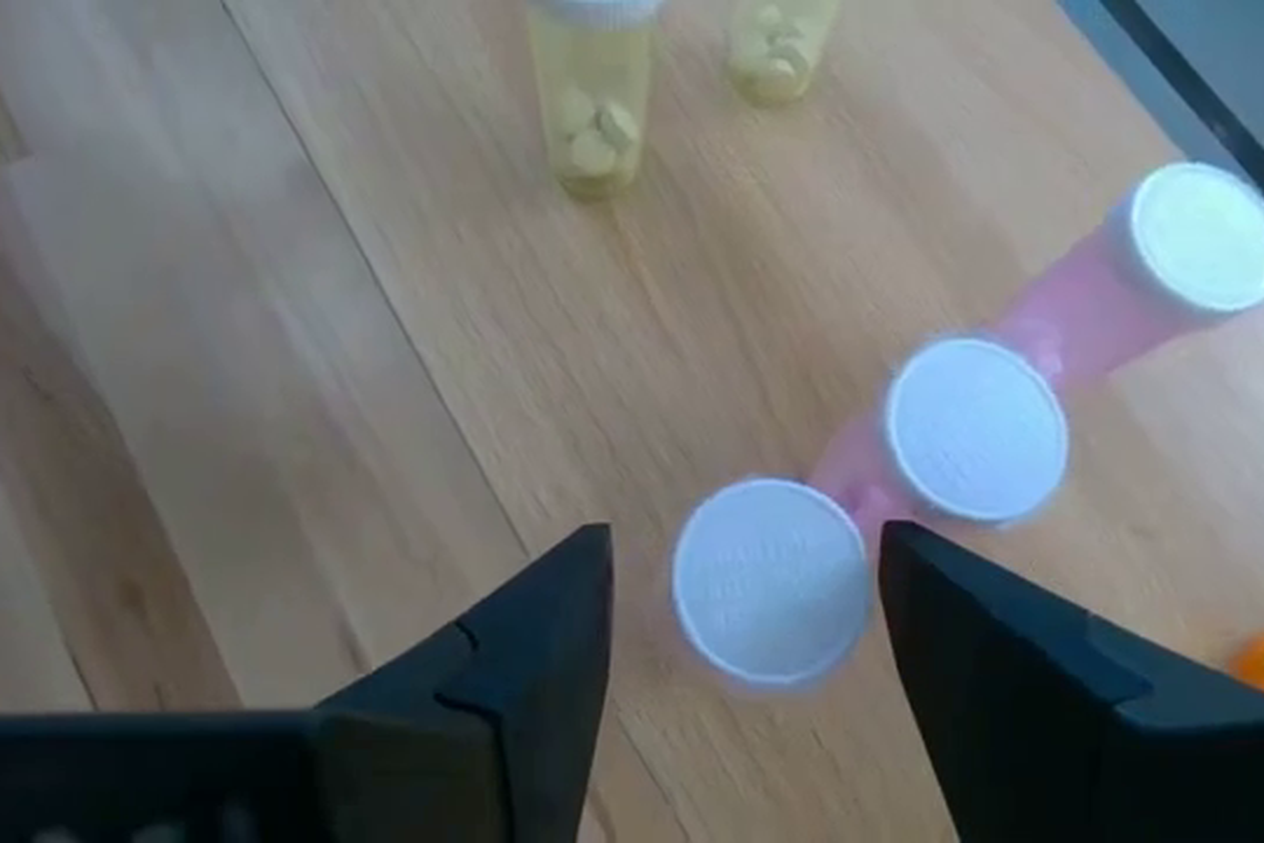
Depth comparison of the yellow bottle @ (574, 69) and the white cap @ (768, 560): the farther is the yellow bottle.
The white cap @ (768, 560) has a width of 0.026 metres.
